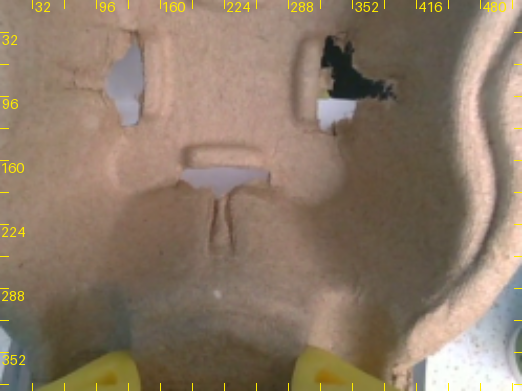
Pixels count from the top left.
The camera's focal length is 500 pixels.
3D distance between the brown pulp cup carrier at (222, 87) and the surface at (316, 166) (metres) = 0.027
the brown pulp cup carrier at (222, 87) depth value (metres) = 0.111
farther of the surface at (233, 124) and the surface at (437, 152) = surface at (233, 124)
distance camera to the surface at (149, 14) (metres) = 0.104
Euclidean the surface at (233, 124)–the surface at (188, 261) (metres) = 0.036
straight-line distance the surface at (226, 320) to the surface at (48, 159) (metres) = 0.045
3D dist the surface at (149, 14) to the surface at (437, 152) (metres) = 0.064
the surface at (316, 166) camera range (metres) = 0.113
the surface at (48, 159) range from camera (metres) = 0.090
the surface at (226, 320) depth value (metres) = 0.085
